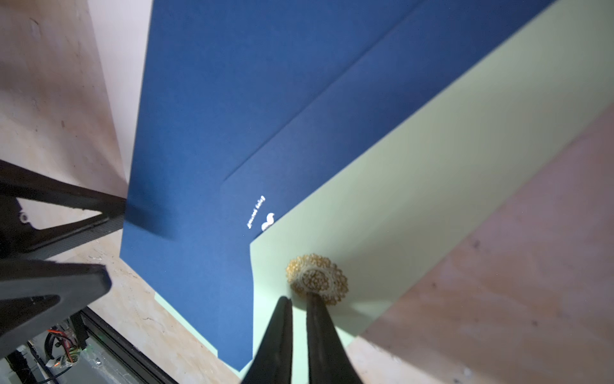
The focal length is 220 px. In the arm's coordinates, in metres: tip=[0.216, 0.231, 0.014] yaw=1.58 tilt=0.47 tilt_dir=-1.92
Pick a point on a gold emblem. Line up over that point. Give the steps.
Gold emblem: pixel (317, 279)
Where the gripper would land: (301, 306)
Gap right in the picture ≈ 0.006 m
Gap up in the picture ≈ 0.014 m
Picture right, in the arm's axes = (cos(yaw), sin(yaw)) = (cos(1.58), sin(1.58)) = (-0.009, 1.000)
Picture up, in the arm's axes = (-sin(yaw), cos(yaw)) = (-1.000, -0.009)
Move = gap right × picture right + gap up × picture up = 0.006 × (-0.009, 1.000) + 0.014 × (-1.000, -0.009) = (-0.014, 0.006) m
Target = tip + move = (0.216, 0.231) + (-0.014, 0.006) = (0.202, 0.237) m
Distance to move = √((-0.014)² + 0.006²) = 0.015 m
Lined up to begin with (within 0.02 m)? 0.015 < 0.02, so yes
